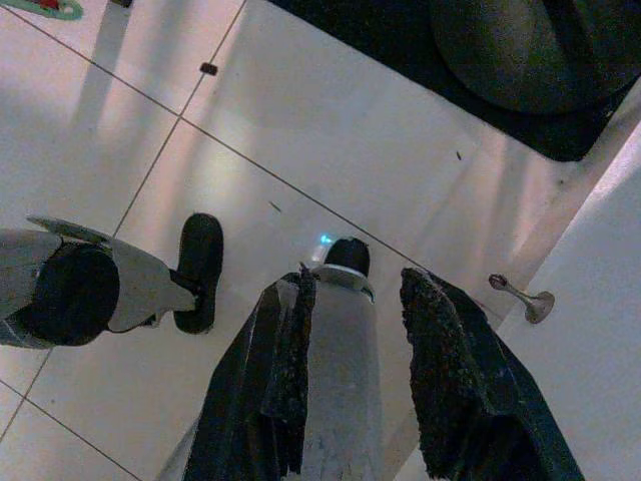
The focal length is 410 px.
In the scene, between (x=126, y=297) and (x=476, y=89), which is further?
(x=476, y=89)

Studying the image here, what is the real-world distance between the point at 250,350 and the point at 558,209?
0.625 meters

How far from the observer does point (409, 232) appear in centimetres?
63.8

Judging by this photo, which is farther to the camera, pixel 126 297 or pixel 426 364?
pixel 126 297

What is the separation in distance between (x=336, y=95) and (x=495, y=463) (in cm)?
64.0

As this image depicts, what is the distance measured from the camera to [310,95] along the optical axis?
25.95 inches

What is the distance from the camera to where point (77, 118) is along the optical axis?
703 mm

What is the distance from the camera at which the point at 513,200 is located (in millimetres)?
619

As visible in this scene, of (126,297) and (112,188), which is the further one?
(112,188)

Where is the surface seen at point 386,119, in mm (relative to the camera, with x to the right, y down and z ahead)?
(104, -180, 645)

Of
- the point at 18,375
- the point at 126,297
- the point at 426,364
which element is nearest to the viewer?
the point at 426,364

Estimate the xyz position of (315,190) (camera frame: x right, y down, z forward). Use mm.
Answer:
(-7, -68, 655)

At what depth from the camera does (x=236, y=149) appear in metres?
0.669

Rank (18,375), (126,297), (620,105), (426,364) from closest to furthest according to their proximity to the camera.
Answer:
1. (426,364)
2. (126,297)
3. (620,105)
4. (18,375)

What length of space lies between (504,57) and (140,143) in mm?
600

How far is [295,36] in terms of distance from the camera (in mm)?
665

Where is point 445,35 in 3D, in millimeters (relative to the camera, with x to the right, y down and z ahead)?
(194, -306, 629)

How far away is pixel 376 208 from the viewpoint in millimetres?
645

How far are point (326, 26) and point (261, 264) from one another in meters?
0.400

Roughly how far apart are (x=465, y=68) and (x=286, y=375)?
65.7 cm

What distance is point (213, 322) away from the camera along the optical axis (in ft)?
2.226

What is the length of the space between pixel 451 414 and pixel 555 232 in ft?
1.876

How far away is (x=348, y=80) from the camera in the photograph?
0.653 metres
